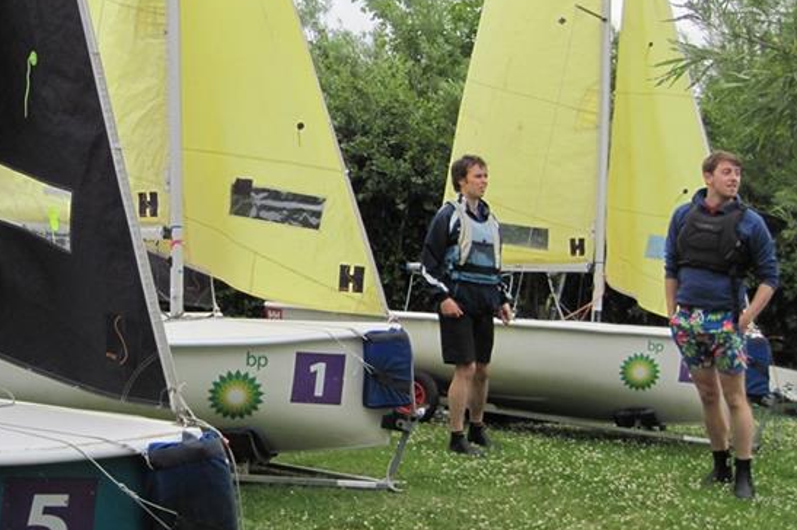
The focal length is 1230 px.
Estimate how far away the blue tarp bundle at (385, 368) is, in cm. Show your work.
Edges: (389, 328), (389, 410)
Actual size ≈ 37.6 cm
Apparent size = 410 - 328 = 82 px
Depth = focal length · actual size / apparent size = 1230 · 37.6 / 82 = 564.0 cm
